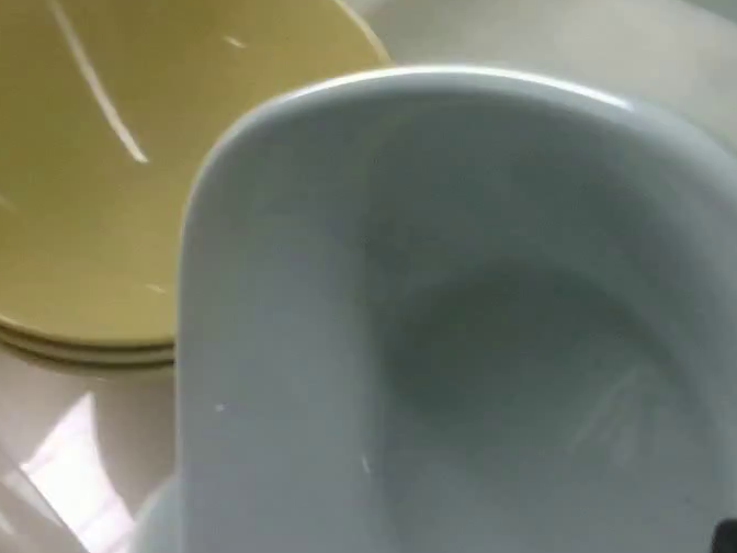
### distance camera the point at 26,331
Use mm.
379 mm

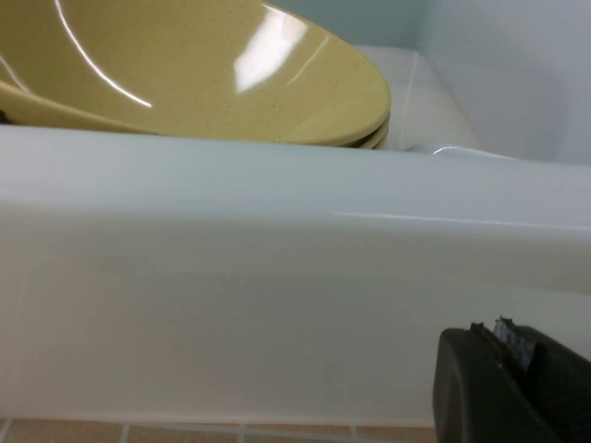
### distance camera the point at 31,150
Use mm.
130 mm

